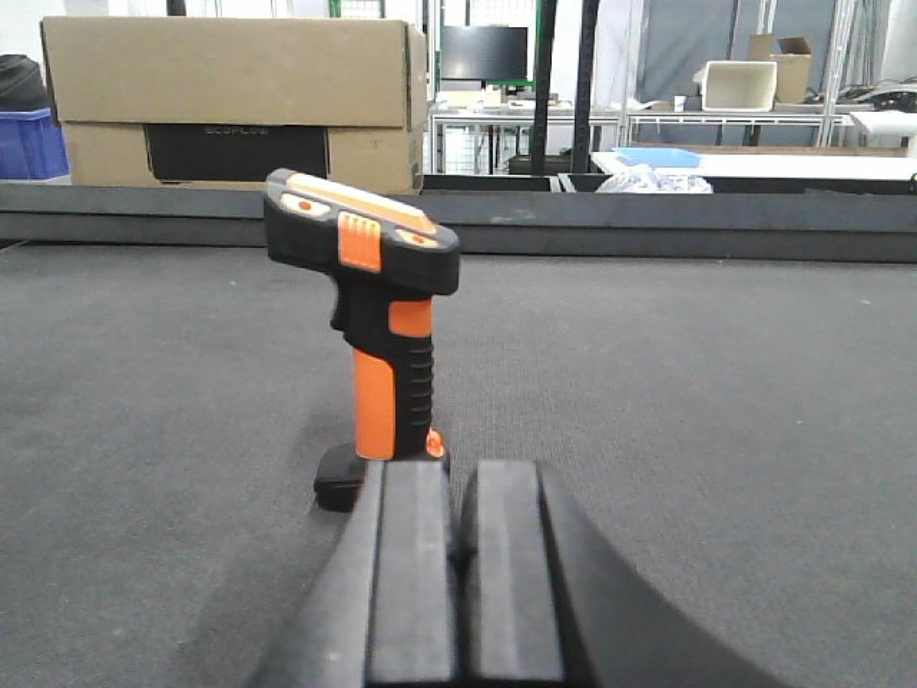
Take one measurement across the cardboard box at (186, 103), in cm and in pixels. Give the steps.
Physical span: about 50.5 cm
Endpoints: (53, 101), (426, 107)
Apparent span = sqrt((426 - 53)^2 + (107 - 101)^2) = 373 px
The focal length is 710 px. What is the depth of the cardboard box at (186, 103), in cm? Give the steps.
Depth = focal length * physical span / apparent span = 710 * 50.5 / 373 = 96.1 cm
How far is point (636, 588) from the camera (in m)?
0.084
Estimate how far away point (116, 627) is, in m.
0.325
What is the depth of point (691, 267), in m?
0.914
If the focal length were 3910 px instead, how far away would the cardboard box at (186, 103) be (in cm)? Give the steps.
Depth = focal length * physical span / apparent span = 3910 * 50.5 / 373 = 529.4 cm
